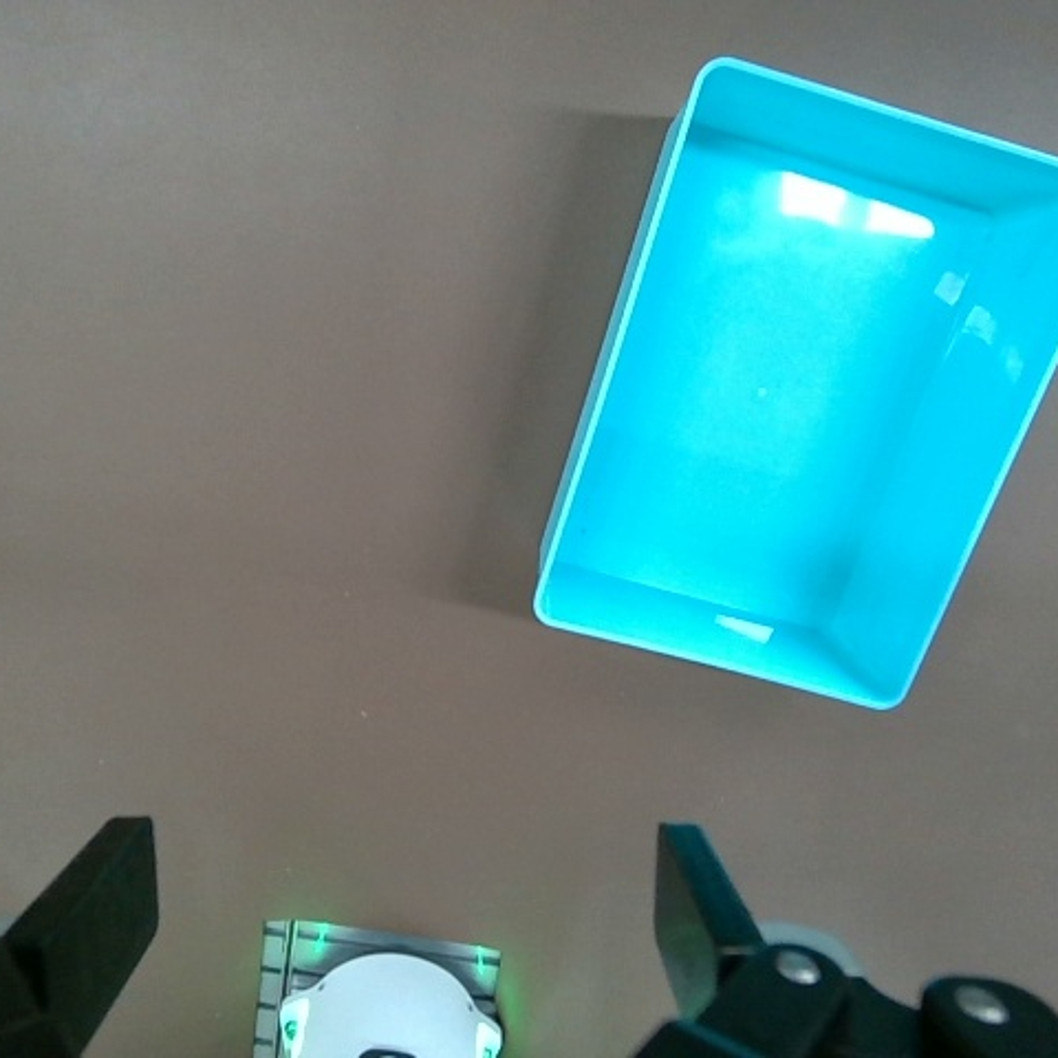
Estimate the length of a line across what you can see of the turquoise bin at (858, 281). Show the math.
Physical size ≈ 32.0 cm
Opposite edges: (744, 670), (914, 116)
Size in pixels = √((914 − 744)² + (670 − 116)²) = 579 px
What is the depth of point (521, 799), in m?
0.661
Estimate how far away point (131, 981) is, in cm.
71.4
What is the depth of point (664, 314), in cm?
55.9
